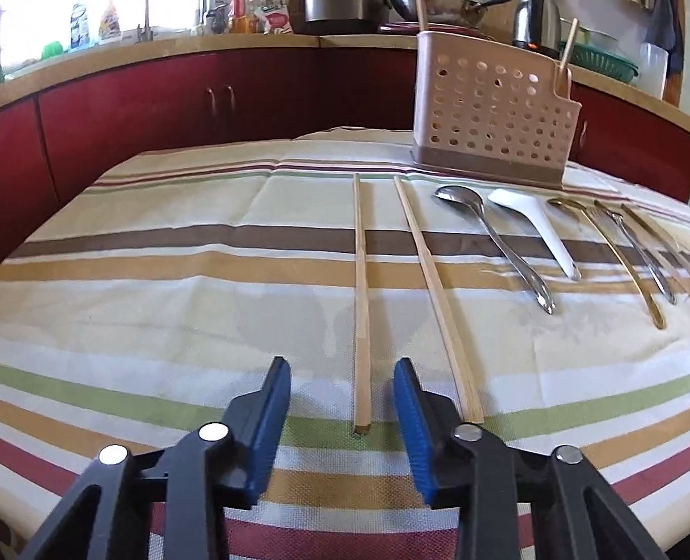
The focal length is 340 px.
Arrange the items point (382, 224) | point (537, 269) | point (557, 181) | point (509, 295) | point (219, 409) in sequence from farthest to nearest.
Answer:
point (557, 181) > point (382, 224) > point (537, 269) > point (509, 295) > point (219, 409)

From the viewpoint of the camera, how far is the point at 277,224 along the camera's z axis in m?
0.230

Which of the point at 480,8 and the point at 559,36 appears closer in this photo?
the point at 559,36

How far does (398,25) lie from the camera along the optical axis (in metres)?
0.809

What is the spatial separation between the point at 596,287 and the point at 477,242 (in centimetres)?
9.0

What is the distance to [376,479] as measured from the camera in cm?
9.8

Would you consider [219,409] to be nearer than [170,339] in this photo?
Yes

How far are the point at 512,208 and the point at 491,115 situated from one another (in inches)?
4.60

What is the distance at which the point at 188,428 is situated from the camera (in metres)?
0.109

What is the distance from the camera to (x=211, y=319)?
0.508 ft

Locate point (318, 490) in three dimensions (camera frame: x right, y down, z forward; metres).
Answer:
(-0.008, 0.067, 0.094)

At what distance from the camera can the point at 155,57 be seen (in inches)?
18.52

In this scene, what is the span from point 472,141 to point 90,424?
1.228ft

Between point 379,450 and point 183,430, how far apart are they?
0.072 m

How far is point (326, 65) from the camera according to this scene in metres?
0.877

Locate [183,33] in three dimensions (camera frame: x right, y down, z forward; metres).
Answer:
(-0.621, -0.954, 0.954)

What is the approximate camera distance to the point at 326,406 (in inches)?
4.76

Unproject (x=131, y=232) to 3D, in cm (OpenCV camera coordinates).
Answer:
(-16.3, -3.7, 22.4)

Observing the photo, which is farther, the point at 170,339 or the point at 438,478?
the point at 170,339

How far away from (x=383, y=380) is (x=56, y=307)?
0.641 ft

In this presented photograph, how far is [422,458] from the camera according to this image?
0.244ft

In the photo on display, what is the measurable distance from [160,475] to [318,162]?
12.77 inches

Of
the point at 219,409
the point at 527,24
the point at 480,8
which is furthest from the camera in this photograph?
the point at 480,8
